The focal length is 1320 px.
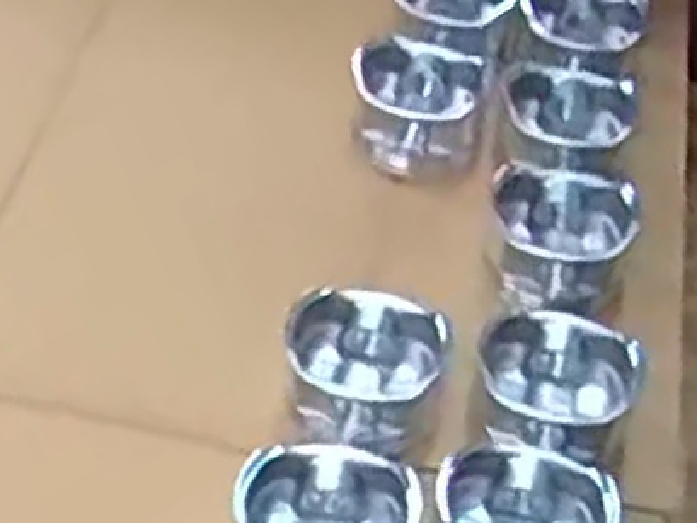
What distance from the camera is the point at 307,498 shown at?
57.0cm

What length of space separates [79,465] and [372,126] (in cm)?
25.1

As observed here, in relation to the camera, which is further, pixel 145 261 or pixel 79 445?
pixel 145 261

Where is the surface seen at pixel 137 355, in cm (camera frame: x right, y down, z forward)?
(-11.8, 5.2, 74.1)

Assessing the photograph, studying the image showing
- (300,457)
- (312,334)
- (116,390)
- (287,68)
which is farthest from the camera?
(287,68)

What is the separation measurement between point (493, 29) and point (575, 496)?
0.32 m

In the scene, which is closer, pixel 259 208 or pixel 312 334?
pixel 312 334

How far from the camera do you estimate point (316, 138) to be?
0.77m

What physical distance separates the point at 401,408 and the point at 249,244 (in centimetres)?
19.9

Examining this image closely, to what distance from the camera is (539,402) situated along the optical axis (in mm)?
590

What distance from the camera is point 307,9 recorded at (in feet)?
2.70

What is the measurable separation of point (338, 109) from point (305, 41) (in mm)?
64

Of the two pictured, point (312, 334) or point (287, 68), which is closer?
point (312, 334)

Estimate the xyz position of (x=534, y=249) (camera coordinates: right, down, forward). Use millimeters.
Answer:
(92, -6, 657)

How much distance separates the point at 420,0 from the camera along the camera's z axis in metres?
0.82

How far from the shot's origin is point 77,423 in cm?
61.8

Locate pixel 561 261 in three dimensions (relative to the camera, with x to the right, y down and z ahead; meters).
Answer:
(0.106, 0.000, 0.654)

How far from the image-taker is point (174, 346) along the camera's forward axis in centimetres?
73.6

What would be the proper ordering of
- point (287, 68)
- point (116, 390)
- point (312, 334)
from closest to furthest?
point (312, 334), point (116, 390), point (287, 68)

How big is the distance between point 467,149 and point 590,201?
0.09 m

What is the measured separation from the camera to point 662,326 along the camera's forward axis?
2.231 feet

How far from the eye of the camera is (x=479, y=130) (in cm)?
74.5

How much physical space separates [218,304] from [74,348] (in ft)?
0.29
